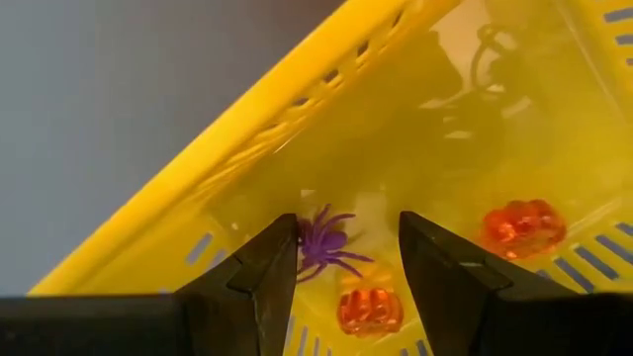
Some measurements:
Tell me: right or left, which direction moves the gripper toward the yellow basket at (x=390, y=124)?
A. left
B. right
B
As seen in this image, should the gripper go down or up to line up with the yellow basket at (x=390, y=124)?
A. up
B. down
A
Relative to the photo, should the yellow basket at (x=390, y=124) be pushed down or up so it arrives at the purple spider trinket at (x=321, y=240)?
A. up
B. down
B
